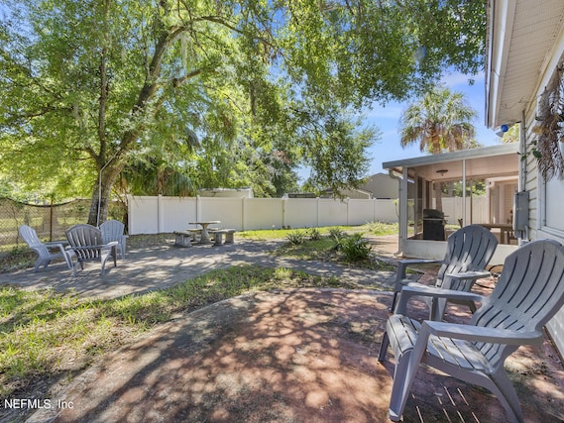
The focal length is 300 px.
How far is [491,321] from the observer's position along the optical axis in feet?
6.77

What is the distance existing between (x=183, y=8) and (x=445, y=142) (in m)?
11.9

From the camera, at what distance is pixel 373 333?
2935 mm

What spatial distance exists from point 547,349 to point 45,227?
389 inches

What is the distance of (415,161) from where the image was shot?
7119 mm

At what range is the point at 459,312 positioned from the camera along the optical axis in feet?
11.7

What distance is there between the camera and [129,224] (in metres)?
10.9

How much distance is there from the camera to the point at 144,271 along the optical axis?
5.63 m

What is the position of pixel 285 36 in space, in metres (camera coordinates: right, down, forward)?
(0.09, -4.04, 6.89)

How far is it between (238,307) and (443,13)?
552cm

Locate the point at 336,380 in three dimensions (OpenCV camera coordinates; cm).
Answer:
(39, 121, 214)

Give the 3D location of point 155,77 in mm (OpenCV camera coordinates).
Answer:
(-3510, -3701, 8276)

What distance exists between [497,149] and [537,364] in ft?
15.8

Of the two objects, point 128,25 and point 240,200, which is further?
point 240,200

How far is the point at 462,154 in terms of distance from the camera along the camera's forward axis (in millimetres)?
6464

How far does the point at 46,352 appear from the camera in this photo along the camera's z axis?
2551 mm

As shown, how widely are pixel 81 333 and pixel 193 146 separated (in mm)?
8011

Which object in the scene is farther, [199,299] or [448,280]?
[199,299]

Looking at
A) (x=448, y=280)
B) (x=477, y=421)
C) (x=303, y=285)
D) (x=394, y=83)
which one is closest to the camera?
(x=477, y=421)

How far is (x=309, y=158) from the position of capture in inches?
382

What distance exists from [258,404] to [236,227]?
1238 cm

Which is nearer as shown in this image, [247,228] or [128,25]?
[128,25]

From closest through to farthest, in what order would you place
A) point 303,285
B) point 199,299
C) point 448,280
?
1. point 448,280
2. point 199,299
3. point 303,285
